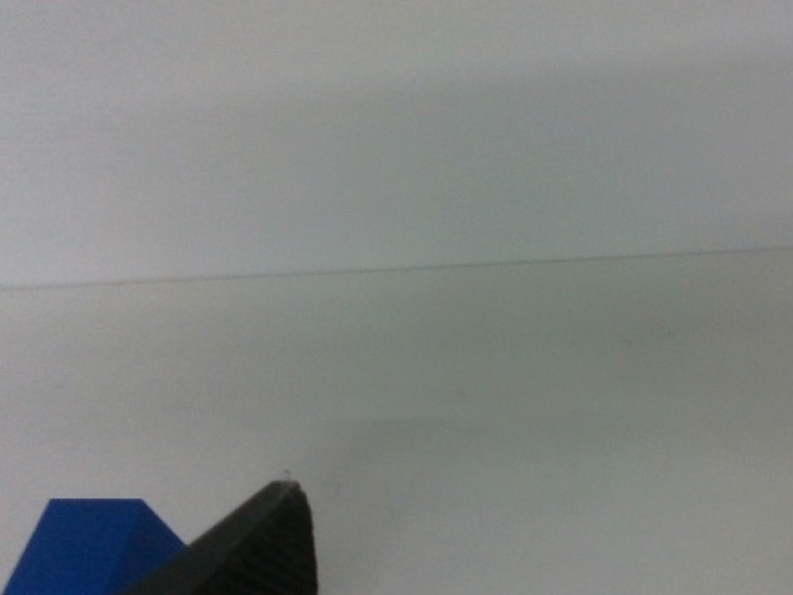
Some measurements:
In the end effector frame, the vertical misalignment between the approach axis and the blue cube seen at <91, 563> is 15.9cm down.
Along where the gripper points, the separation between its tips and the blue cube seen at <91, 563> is 21.3cm.
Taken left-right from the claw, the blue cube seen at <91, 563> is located 20.1cm to the left.
